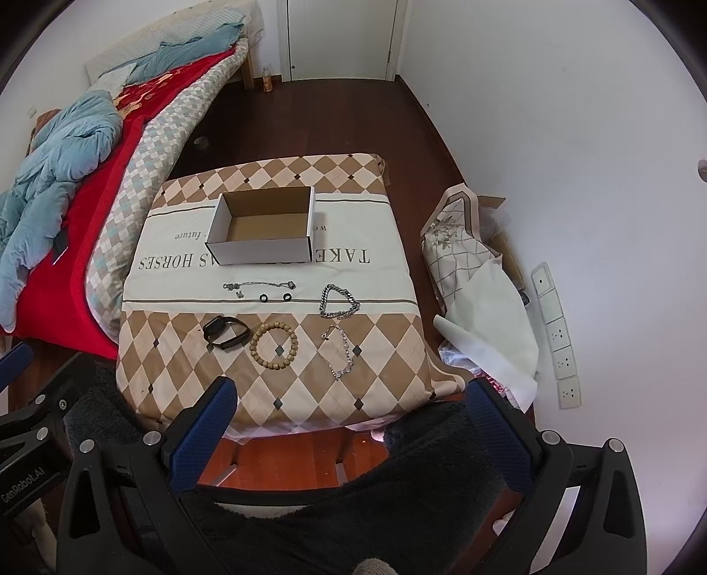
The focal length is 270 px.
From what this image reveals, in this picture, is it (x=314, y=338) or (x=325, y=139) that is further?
(x=325, y=139)

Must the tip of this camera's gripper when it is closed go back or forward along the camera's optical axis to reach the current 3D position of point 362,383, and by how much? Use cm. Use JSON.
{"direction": "forward", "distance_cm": 27.0}

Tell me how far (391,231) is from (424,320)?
1.569 feet

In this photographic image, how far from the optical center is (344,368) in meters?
0.407

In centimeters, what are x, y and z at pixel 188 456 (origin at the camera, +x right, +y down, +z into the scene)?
(-5.0, 4.8, 6.4)

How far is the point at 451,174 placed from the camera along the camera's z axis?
3.997 ft

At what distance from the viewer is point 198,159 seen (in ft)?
3.989

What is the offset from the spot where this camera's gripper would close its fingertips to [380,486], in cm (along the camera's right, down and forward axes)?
(3.6, 20.1, 16.1)

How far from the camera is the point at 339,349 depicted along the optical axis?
41.8 cm

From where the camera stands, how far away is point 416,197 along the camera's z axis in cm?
116.4

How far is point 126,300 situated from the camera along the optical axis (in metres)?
0.421

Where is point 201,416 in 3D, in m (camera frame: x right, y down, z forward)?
(-0.051, 0.039, 0.077)

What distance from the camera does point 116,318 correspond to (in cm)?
45.9

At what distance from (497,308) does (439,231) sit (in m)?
0.297

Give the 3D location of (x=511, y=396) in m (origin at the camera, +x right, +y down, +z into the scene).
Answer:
(0.438, 0.260, 0.623)

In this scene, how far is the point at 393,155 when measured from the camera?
1277 mm

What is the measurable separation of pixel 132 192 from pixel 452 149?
1372mm

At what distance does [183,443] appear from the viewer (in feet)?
0.206

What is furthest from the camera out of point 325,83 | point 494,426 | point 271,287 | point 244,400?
point 325,83

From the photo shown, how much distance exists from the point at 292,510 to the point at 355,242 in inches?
18.83

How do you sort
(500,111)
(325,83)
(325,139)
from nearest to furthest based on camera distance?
(500,111)
(325,139)
(325,83)

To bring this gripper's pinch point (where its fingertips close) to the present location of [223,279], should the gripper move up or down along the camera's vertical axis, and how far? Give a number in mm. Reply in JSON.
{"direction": "up", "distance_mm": 76}

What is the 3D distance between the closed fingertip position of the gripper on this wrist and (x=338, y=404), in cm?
28.2

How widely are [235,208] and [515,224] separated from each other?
872 millimetres

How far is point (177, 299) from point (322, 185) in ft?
1.238

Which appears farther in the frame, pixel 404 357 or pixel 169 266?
pixel 169 266

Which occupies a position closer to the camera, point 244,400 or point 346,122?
point 244,400
